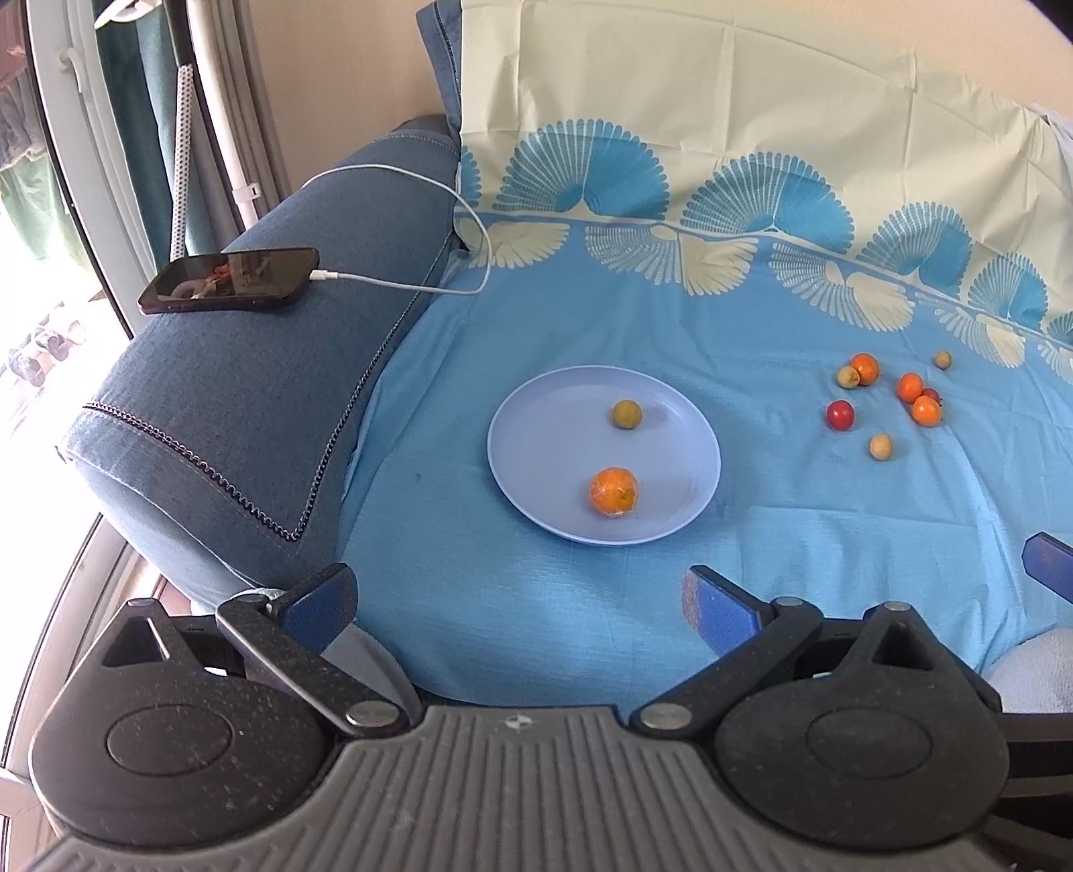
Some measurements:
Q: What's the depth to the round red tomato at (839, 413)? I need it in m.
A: 0.44 metres
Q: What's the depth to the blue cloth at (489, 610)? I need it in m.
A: 0.35 metres
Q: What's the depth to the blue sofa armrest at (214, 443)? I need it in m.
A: 0.28 metres
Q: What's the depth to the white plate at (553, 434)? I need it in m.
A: 0.45 metres
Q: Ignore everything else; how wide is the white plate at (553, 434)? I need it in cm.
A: 20 centimetres
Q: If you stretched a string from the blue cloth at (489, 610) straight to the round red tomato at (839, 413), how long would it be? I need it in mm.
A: 395 millimetres
